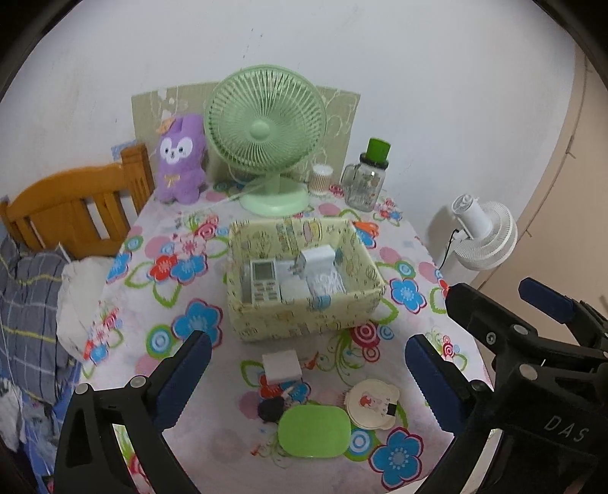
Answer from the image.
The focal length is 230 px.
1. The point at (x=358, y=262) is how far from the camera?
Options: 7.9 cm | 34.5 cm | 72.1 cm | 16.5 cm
34.5 cm
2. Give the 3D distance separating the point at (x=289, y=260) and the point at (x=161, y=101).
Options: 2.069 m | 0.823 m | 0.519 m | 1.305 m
0.519 m
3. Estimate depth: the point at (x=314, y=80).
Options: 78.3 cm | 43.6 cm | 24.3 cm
43.6 cm
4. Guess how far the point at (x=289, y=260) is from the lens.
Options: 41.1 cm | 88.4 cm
41.1 cm
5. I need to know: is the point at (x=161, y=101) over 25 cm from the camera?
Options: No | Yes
Yes
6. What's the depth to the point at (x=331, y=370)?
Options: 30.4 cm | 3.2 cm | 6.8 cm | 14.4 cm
30.4 cm
